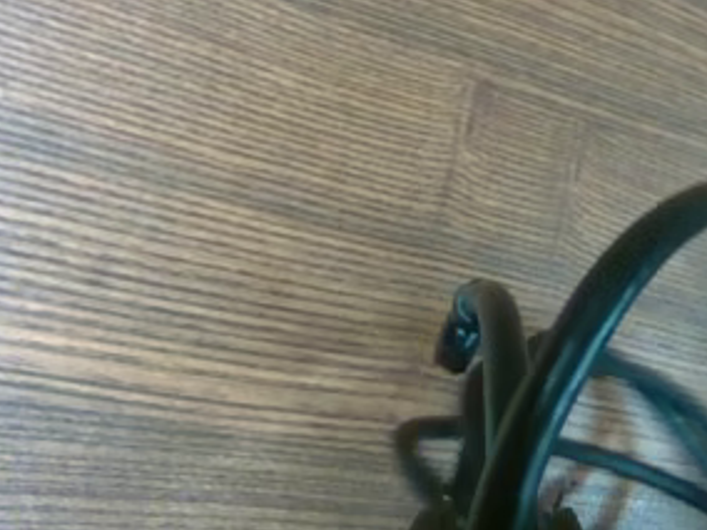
What's the spatial distance between the point at column 319, row 13 and the point at column 292, row 391 (mm)? Reply in plain English. Close to 93 mm.
Work out how far the point at column 292, row 391 is from the camera's viewpoint. (Unit: mm) Reply in plain English. About 197 mm from the camera.
Give me the depth of the point at column 548, row 133. (Unit: mm) Reply in plain English. Looks like 223 mm.
Estimate the camera's range to the point at column 489, row 95. (Unit: mm) Reply in plain English. I'd estimate 218 mm.
Depth estimate for the point at column 177, row 287, please. (Unit: mm) Reply in plain English. Roughly 191 mm from the viewpoint.
Does the point at column 319, row 13 sit beyond the 90 mm mark from the camera? Write 1 for yes and 0 for no. 1
